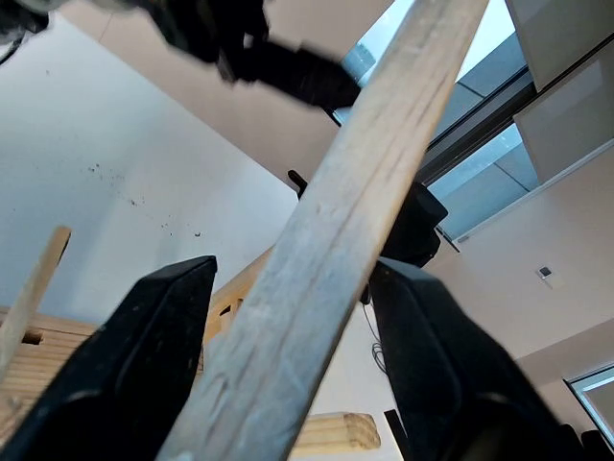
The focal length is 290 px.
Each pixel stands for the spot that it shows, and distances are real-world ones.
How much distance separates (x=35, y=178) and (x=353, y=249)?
0.471m

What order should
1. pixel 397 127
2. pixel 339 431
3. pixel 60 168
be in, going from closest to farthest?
pixel 397 127 < pixel 339 431 < pixel 60 168

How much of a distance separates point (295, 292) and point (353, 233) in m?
0.022

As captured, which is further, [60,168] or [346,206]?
[60,168]

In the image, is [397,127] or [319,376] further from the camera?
[397,127]

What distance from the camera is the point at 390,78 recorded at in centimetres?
9.3

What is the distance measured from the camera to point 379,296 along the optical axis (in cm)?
9.2

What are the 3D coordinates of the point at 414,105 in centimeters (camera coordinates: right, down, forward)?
(3.6, -4.4, 9.1)

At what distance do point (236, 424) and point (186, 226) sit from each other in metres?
0.504

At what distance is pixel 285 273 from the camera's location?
74 mm

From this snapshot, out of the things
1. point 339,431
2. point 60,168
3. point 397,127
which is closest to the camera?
point 397,127

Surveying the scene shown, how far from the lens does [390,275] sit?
0.082 metres

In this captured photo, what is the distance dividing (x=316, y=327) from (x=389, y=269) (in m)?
0.030

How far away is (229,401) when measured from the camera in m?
0.064

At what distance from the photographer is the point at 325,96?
14.7 centimetres

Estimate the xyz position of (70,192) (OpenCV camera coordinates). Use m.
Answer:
(-0.312, -0.075, 0.398)

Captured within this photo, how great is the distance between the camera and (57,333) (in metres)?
0.278

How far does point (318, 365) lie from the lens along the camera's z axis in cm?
6.8

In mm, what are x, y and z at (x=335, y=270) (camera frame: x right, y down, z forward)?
(9, 6, 74)

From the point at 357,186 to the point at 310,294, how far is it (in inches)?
1.31

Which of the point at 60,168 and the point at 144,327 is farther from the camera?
the point at 60,168

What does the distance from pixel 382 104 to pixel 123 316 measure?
9.1 cm

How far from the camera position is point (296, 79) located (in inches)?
5.89
